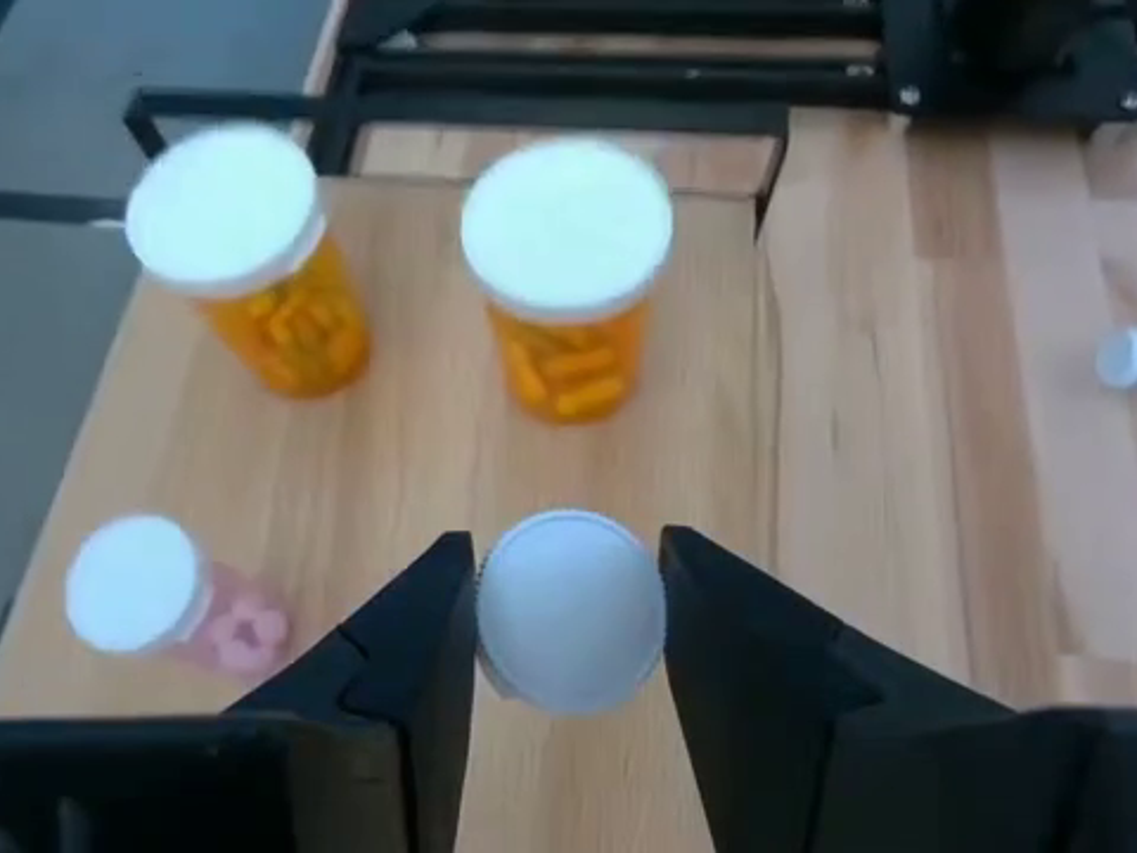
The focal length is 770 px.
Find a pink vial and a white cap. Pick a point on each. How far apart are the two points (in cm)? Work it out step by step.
Pink vial: at (159, 603), depth ≈ 14.3 cm
White cap: at (569, 202), depth ≈ 16.5 cm
Difference across the image ≈ 11.3 cm
Depth difference = 16.5 - 14.3 = 2.2 cm
Straight-line distance = sqrt(difference across the image^2 + depth difference^2) = sqrt(11.3^2 + 2.2^2) = 11.5 cm
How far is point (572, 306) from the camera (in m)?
0.156
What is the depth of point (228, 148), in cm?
17.9
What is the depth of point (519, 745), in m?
0.183
